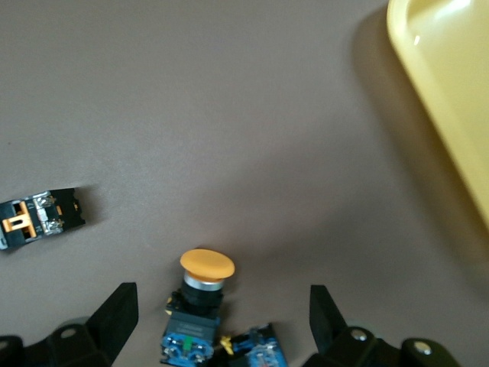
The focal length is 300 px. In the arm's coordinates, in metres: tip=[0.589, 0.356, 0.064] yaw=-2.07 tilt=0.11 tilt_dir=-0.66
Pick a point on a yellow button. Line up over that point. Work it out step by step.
Yellow button: pixel (209, 265)
Going straight down, the gripper lands at: (229, 270)
Offset right in the picture ≈ -0.014 m
Offset up in the picture ≈ 0.004 m
Picture right, in the arm's axes = (cos(yaw), sin(yaw)) = (cos(-2.07), sin(-2.07)) = (-0.479, -0.878)
Picture up, in the arm's axes = (-sin(yaw), cos(yaw)) = (0.878, -0.479)
Move = offset right × picture right + offset up × picture up = -0.014 × (-0.479, -0.878) + 0.004 × (0.878, -0.479) = (0.010, 0.010) m
Target = tip + move = (0.589, 0.356) + (0.010, 0.010) = (0.599, 0.366) m
Length of the move = √(0.010² + 0.010²) = 0.014 m
Already lined up (within 0.02 m)? 0.014 < 0.02, so yes
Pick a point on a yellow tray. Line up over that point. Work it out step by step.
Yellow tray: pixel (438, 36)
Going straight down, the gripper lands at: (229, 270)
Offset right in the picture ≈ 0.166 m
Offset up in the picture ≈ 0.172 m
Picture right, in the arm's axes = (cos(yaw), sin(yaw)) = (cos(-2.07), sin(-2.07)) = (-0.479, -0.878)
Picture up, in the arm's axes = (-sin(yaw), cos(yaw)) = (0.878, -0.479)
Move = offset right × picture right + offset up × picture up = 0.166 × (-0.479, -0.878) + 0.172 × (0.878, -0.479) = (0.072, -0.228) m
Target = tip + move = (0.589, 0.356) + (0.072, -0.228) = (0.661, 0.128) m
Length of the move = √(0.072² + (-0.228)²) = 0.239 m
Already lined up (within 0.02 m)? 0.239 ≥ 0.02, so no
